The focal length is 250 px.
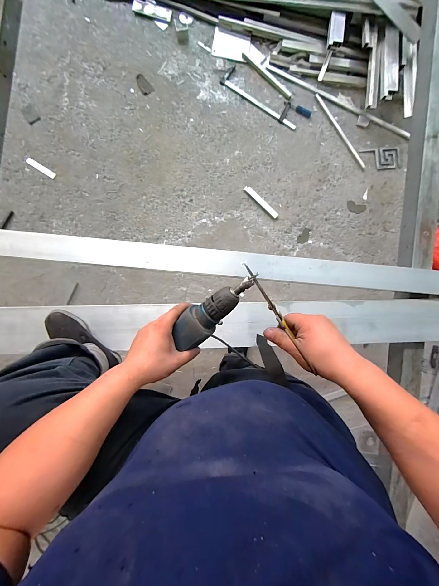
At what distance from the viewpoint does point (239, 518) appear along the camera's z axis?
0.632ft

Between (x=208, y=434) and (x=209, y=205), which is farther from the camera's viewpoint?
(x=209, y=205)

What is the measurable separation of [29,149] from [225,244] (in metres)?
1.106

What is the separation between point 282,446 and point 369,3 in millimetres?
2173

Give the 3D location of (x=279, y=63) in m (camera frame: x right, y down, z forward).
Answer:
(0.344, -1.316, 1.432)

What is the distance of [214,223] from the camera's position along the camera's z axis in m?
1.328

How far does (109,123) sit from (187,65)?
551 millimetres

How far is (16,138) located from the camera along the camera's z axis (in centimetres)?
127.8

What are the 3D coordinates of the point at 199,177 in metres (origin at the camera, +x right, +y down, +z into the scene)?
(-0.105, -0.614, 1.324)

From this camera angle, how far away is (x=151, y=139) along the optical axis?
4.283 feet

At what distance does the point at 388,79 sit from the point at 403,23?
284 mm

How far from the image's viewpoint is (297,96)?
1411 millimetres

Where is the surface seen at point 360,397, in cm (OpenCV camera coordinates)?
(17.6, 13.0, 31.0)

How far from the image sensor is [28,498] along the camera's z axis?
0.277 m

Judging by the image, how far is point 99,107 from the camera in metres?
1.325

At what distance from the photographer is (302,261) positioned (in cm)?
81.3

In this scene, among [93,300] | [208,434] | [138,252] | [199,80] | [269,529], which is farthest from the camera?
[199,80]

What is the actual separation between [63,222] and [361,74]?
75.12 inches

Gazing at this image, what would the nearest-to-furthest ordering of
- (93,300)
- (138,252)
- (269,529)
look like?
(269,529) < (138,252) < (93,300)

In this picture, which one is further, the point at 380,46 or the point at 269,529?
the point at 380,46

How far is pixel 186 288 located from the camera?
4.267 ft

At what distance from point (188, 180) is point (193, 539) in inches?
54.57

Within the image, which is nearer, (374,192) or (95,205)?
(95,205)
